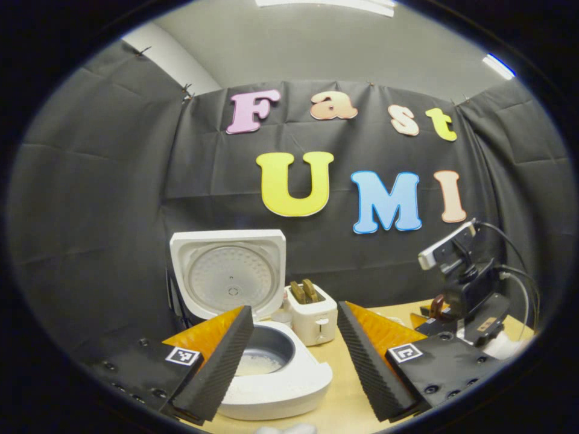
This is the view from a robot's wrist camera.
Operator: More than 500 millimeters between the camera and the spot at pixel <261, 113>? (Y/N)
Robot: Y
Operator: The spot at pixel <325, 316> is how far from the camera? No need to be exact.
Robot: roughly 501 millimeters
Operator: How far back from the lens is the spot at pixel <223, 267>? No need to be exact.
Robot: roughly 402 millimeters
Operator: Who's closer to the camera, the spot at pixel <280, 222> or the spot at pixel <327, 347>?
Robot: the spot at pixel <327, 347>
